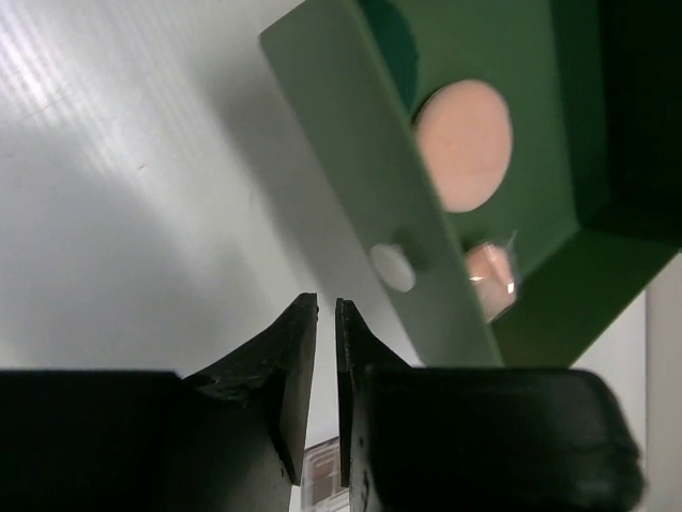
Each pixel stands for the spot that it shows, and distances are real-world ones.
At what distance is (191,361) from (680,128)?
294 mm

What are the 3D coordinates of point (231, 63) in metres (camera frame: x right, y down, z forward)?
(-0.054, -0.094, 0.206)

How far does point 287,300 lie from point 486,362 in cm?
12.3

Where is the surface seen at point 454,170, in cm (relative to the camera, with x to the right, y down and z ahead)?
(5.1, -3.8, 18.9)

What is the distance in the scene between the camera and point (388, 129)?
0.393ft

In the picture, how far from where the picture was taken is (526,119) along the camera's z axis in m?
0.221

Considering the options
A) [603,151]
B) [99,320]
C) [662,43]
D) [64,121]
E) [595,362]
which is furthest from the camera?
[595,362]

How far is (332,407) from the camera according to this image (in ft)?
0.935

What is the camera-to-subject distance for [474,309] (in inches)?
5.86

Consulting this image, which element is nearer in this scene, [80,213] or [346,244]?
[80,213]

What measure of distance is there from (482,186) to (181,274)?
0.154 metres

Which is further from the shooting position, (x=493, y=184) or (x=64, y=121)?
(x=493, y=184)

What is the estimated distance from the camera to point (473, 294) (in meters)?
0.146

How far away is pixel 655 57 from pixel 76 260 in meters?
0.309

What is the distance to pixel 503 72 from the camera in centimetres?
20.6

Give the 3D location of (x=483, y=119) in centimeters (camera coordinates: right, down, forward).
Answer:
(6.6, -6.3, 19.4)

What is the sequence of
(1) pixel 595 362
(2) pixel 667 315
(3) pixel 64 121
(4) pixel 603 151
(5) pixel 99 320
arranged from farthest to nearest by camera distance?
(2) pixel 667 315 > (1) pixel 595 362 > (4) pixel 603 151 > (5) pixel 99 320 > (3) pixel 64 121

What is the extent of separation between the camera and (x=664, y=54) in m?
0.220

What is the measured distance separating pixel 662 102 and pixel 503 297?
144mm

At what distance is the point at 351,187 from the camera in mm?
155

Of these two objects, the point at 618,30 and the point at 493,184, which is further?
the point at 618,30

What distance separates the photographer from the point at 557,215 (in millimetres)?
254

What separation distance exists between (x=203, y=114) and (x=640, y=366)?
69.7 centimetres
